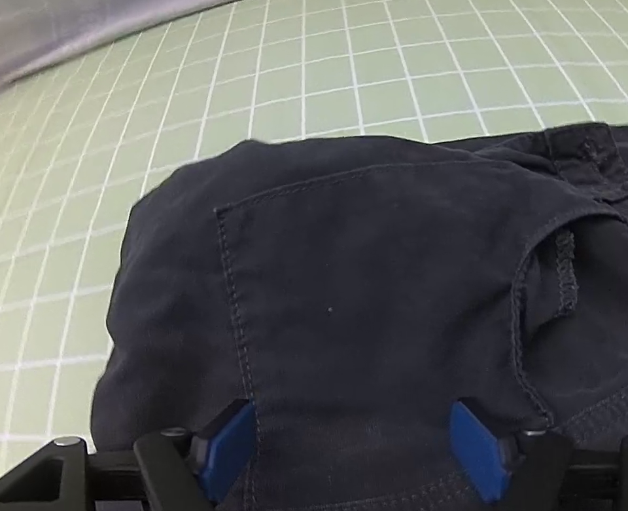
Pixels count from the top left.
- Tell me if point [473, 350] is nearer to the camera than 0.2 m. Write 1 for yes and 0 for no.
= 1
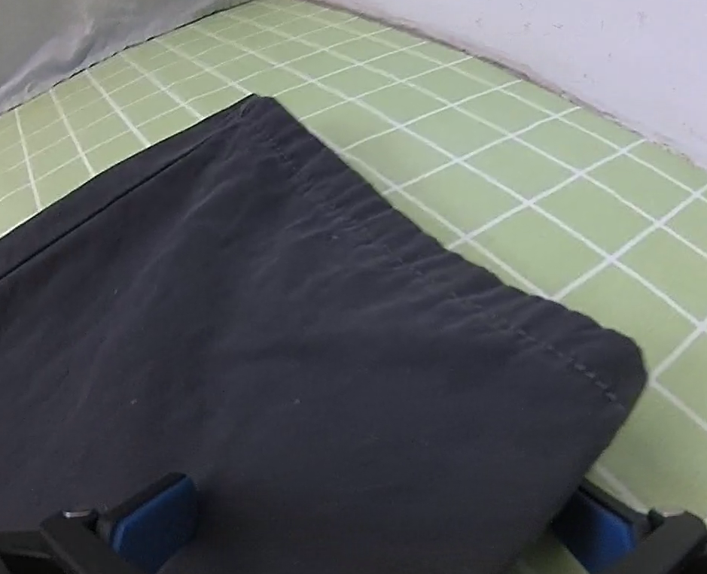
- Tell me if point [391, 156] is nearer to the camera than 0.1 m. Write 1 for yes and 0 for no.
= 0
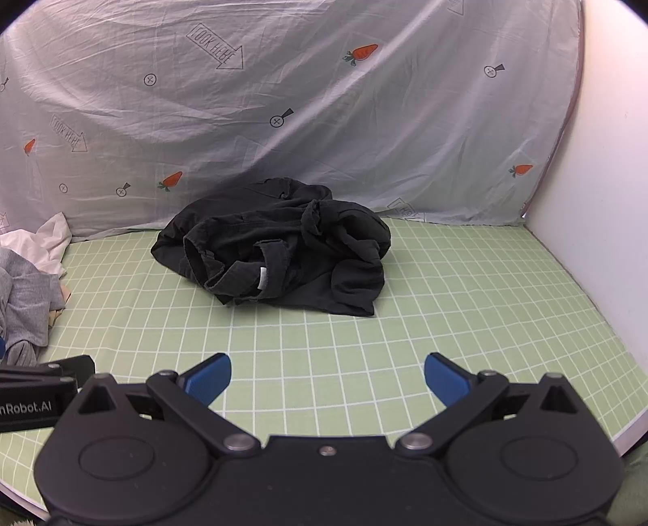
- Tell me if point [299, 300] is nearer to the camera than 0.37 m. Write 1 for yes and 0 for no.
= 0
